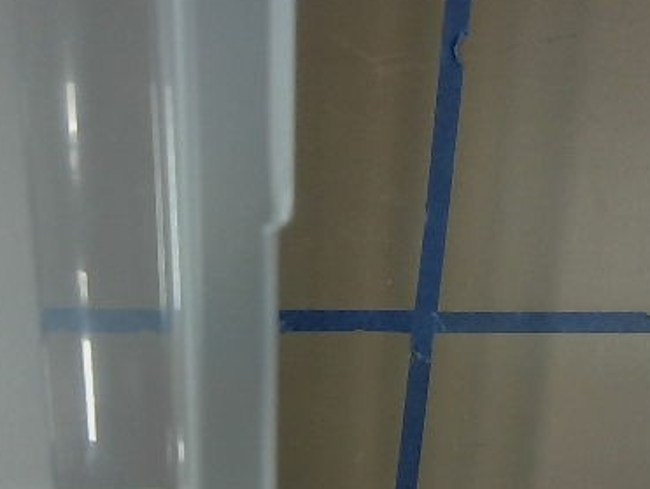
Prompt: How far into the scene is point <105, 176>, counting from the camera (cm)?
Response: 31 cm or so.

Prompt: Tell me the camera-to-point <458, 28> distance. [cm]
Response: I'd say 31 cm.

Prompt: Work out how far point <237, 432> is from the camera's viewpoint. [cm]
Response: Maybe 35 cm.

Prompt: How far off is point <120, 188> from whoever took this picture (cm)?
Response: It's roughly 31 cm from the lens.

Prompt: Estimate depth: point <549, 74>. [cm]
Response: About 32 cm.

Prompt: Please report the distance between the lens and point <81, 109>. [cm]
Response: Roughly 30 cm.

